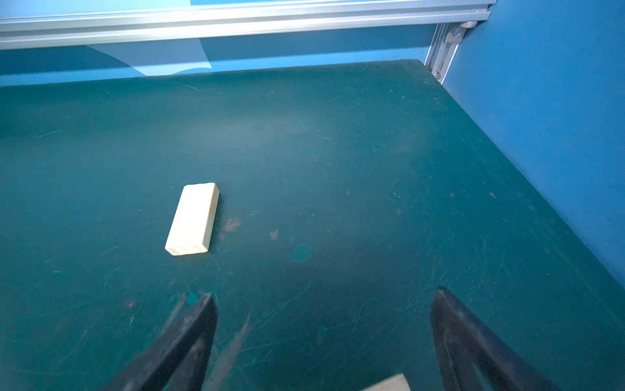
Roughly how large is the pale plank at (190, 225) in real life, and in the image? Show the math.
Real size: about 6.0 cm
Edge pixels: (185, 254), (199, 183)
Apparent size = sqrt((199 - 185)^2 + (254 - 183)^2) = 72 px
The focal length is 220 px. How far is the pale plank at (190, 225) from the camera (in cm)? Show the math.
Distance from the camera = focal length * real size / apparent size = 220 * 6.0 / 72 = 18.3 cm
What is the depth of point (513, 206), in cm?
20.6
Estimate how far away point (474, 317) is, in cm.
7.7
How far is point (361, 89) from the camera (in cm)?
33.7
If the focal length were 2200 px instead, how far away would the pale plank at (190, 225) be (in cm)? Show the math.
Distance from the camera = focal length * real size / apparent size = 2200 * 6.0 / 72 = 183.3 cm
